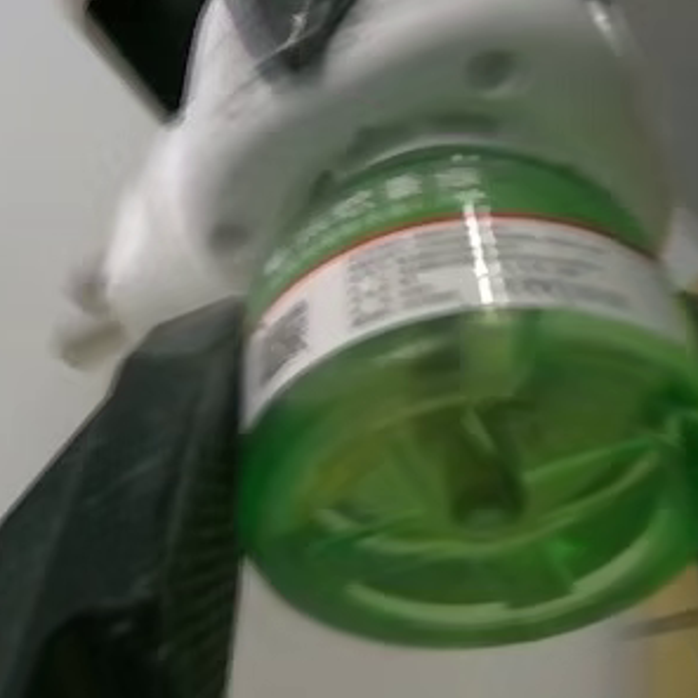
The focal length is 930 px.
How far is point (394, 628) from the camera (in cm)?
8.5
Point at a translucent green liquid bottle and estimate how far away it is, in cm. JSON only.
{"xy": [491, 446], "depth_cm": 7.4}
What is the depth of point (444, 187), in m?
0.086
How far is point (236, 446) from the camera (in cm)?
7.7
